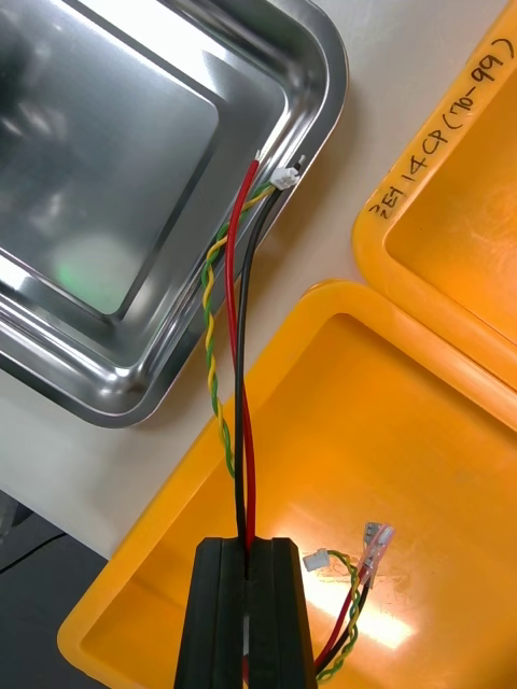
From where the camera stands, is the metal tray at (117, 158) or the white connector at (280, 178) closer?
The white connector.
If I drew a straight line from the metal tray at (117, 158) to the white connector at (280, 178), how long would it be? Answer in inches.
4 in.
